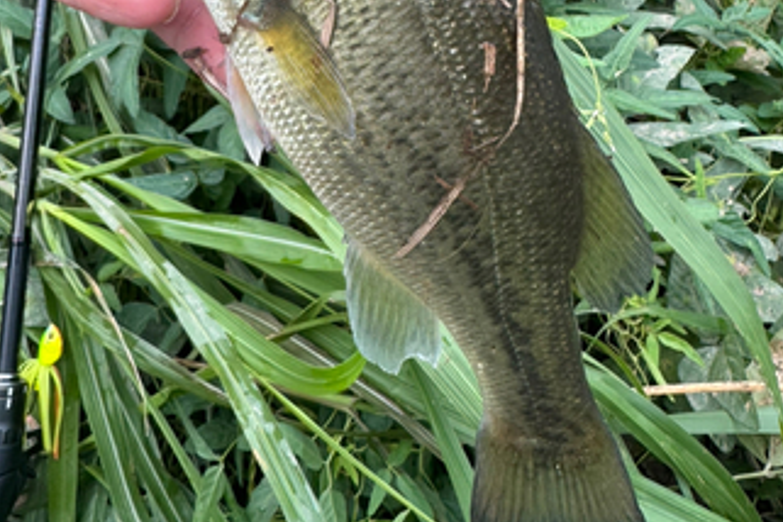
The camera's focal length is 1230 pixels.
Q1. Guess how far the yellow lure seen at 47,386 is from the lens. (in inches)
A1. 17.2

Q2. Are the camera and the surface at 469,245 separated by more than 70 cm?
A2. No.

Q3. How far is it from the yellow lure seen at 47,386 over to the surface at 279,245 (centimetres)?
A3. 9.7

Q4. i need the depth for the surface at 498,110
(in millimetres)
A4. 351

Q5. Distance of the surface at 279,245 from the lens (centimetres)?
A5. 46.2

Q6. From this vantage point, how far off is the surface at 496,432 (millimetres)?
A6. 382

